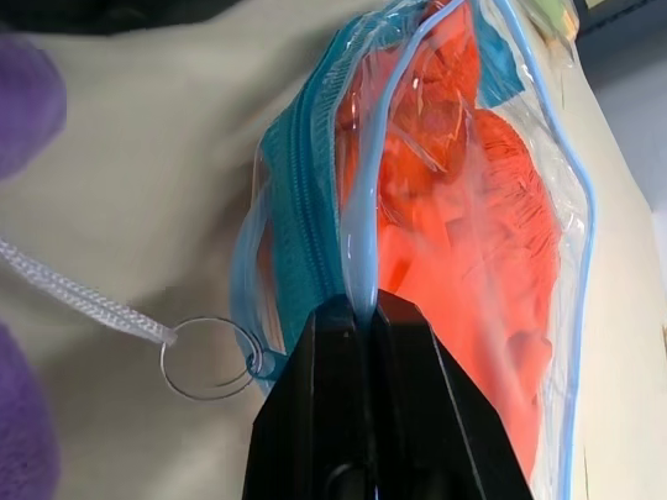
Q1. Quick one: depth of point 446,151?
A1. 17.0 centimetres

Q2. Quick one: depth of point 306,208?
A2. 10.5 centimetres

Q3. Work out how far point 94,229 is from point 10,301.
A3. 2.6 centimetres

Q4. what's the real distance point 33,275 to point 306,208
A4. 6.1 centimetres

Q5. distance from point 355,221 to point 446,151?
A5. 8.7 centimetres

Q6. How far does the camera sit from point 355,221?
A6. 9.5 centimetres

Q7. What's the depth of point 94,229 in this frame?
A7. 11.9 centimetres

